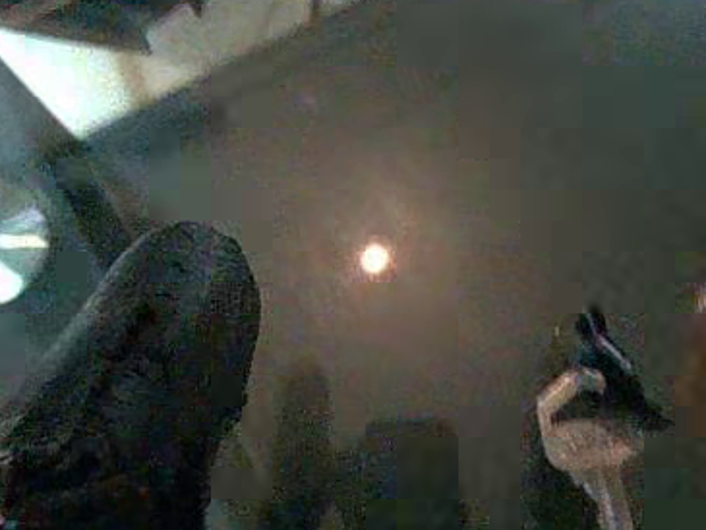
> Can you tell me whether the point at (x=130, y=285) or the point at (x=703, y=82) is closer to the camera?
the point at (x=130, y=285)
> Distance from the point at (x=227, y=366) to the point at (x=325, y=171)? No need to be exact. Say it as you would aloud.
one hundred forty-one millimetres
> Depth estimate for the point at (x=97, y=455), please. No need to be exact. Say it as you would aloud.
sixty-seven millimetres
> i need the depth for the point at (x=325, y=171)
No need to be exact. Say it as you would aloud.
two hundred twenty-seven millimetres
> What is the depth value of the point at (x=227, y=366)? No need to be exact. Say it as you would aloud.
ninety-two millimetres
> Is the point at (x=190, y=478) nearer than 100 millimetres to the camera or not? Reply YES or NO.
YES
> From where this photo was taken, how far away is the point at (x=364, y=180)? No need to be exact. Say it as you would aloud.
two hundred twenty-five millimetres
